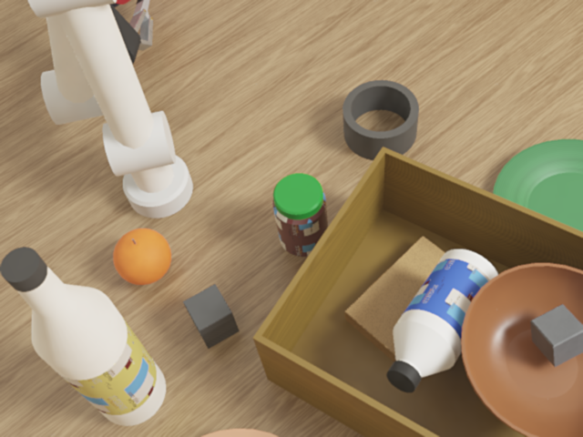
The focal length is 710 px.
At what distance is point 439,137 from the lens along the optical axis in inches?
36.73

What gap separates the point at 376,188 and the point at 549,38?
0.399 m

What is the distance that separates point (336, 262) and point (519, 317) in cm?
20.4

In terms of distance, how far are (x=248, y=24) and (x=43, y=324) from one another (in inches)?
25.16

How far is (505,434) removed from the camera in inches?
28.51

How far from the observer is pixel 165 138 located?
31.83 inches

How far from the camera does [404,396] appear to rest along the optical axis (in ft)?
2.474

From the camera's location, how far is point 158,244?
823 millimetres

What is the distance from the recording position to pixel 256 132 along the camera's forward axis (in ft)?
3.165

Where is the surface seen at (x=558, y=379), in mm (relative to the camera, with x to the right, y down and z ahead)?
(258, 155, 686)

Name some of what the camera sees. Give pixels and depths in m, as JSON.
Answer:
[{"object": "block", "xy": [211, 316], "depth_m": 0.768}, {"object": "bottle", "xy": [436, 319], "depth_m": 0.673}]

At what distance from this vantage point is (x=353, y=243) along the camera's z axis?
2.714 ft

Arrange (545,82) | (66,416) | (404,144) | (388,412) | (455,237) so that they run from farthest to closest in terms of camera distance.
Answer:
(545,82), (404,144), (455,237), (66,416), (388,412)

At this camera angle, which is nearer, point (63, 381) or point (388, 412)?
point (388, 412)

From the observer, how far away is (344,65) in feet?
3.330

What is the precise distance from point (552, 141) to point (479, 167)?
9.6 centimetres

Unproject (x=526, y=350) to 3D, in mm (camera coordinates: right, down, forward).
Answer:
(232, 131, 699)

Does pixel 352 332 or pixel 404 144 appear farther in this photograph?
pixel 404 144
